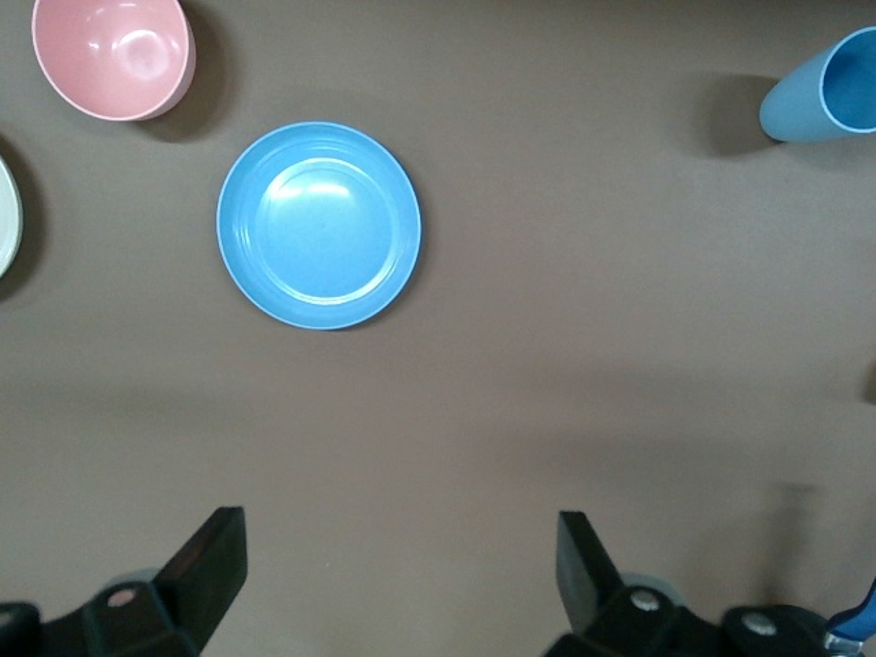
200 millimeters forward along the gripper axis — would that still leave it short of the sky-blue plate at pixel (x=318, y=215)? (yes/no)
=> Yes
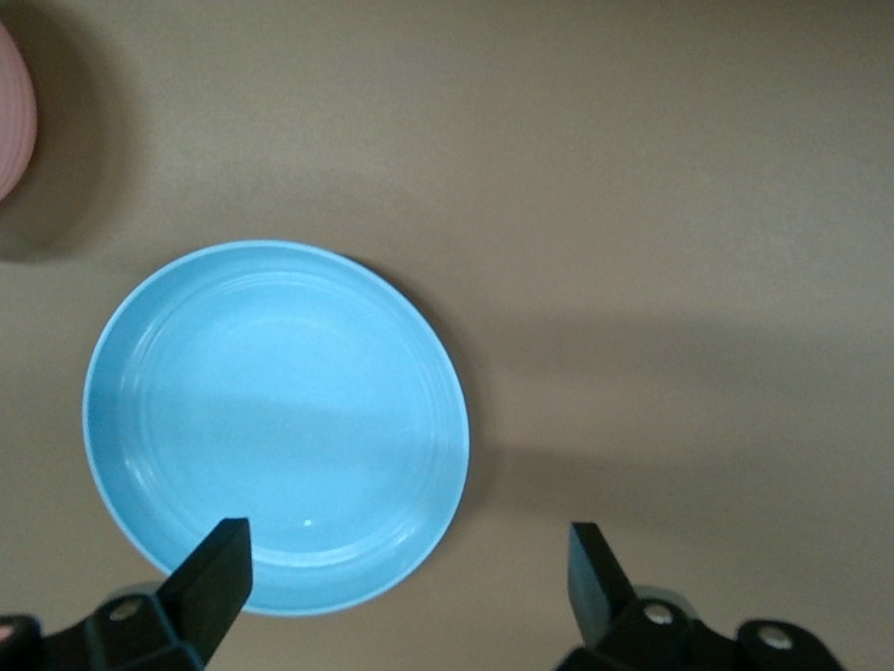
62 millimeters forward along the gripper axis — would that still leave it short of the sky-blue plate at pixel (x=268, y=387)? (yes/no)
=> Yes
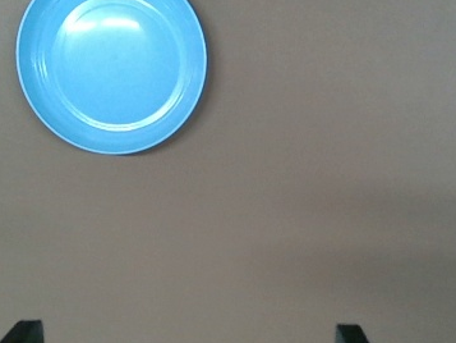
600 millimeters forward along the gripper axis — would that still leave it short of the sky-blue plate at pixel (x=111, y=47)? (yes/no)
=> No
